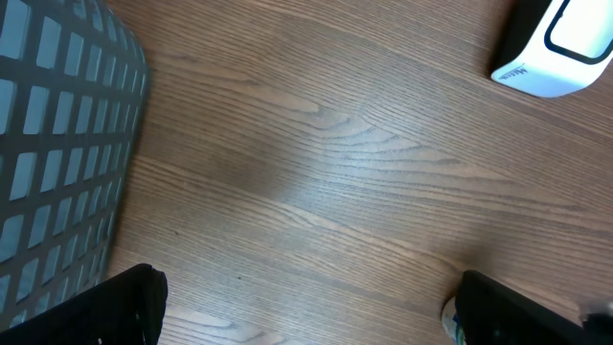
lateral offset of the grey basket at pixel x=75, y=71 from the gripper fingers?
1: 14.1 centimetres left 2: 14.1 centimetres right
1
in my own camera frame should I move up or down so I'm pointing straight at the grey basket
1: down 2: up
2
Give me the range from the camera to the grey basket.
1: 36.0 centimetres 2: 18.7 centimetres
2
